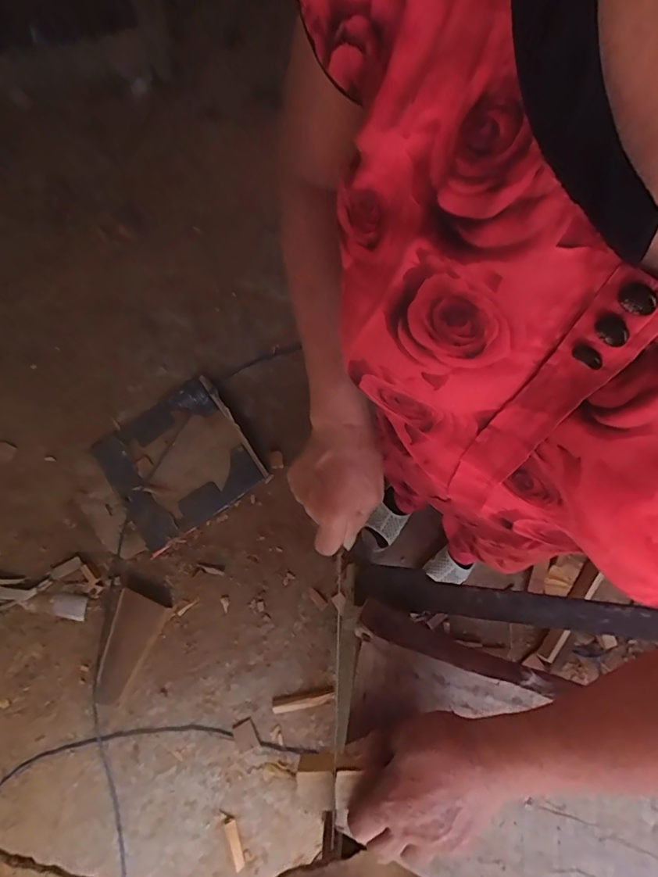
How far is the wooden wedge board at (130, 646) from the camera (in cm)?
110.6
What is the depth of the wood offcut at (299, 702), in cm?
105.7
